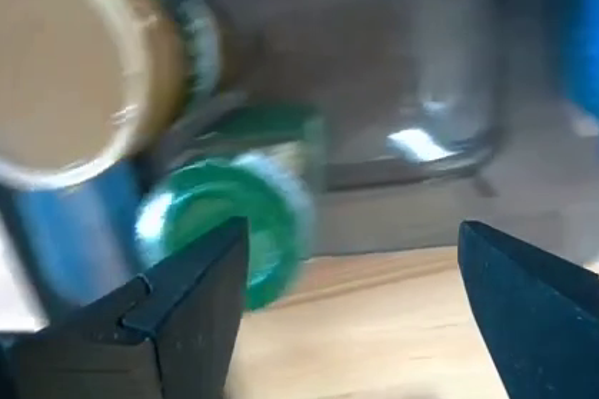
Input: Suppose the image is a map with north at the top. Is the tan lid near 32,66 north of the green-capped bottle near 206,192?
Options: no | yes
Output: yes
Input: Sideways bump of the tan lid near 32,66 with the gripper: leading edge is right or left, camera view?
Options: right | left
Output: left
Input: If every pixel's y were replaced by height minus y, which side would the green-capped bottle near 206,192 land on, left or right?
Options: left | right
Output: left
Input: If you read the photo like a line of Hebrew text, does the grey tray near 425,82 come before or after the middle?
Options: before | after
Output: before
Input: Which side of the green-capped bottle near 206,192 is the tan lid near 32,66 not on, right or left?
Options: left | right
Output: right
